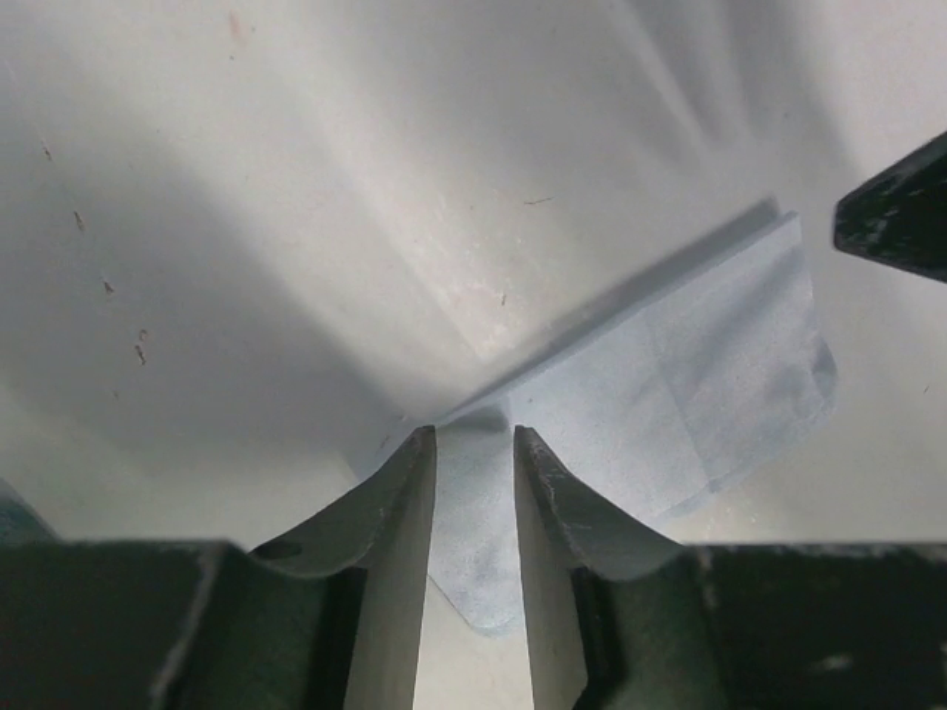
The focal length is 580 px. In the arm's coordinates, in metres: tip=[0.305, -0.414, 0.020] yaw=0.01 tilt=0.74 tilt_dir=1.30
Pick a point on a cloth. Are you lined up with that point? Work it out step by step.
Cloth: at (708, 377)
Spot straight below the gripper: (465, 421)
Error right in the image ≈ 0.074 m
Error up in the image ≈ 0.008 m
Image right, in the arm's axes = (cos(yaw), sin(yaw)) = (cos(0.01), sin(0.01)) = (1.000, 0.010)
Image up, in the arm's axes = (-sin(yaw), cos(yaw)) = (-0.010, 1.000)
Move = error right × image right + error up × image up = 0.074 × (1.000, 0.010) + 0.008 × (-0.010, 1.000) = (0.074, 0.009) m
Goal = tip + move = (0.305, -0.414) + (0.074, 0.009) = (0.379, -0.405) m
Distance to move = √(0.074² + 0.009²) = 0.075 m
Lined up (within 0.02 m)? 0.075 ≥ 0.02, so no
